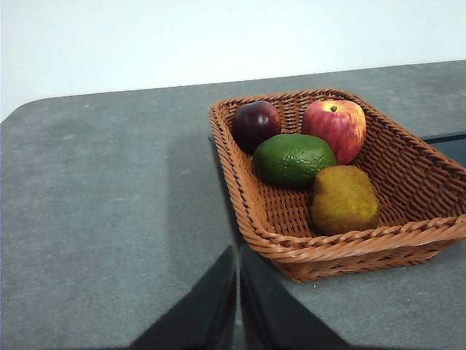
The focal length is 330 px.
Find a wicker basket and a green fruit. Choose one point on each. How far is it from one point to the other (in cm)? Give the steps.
Wicker basket: pixel (419, 185), depth ≈ 30.4 cm
Green fruit: pixel (288, 160), depth ≈ 31.8 cm
Difference across the image ≈ 12.0 cm
Depth difference = 31.8 - 30.4 = 1.4 cm
Total distance = sqrt(difference across the image^2 + depth difference^2) = sqrt(12.0^2 + 1.4^2) = 12.1 cm
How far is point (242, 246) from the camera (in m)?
0.294
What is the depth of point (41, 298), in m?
0.255
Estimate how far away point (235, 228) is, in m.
0.316
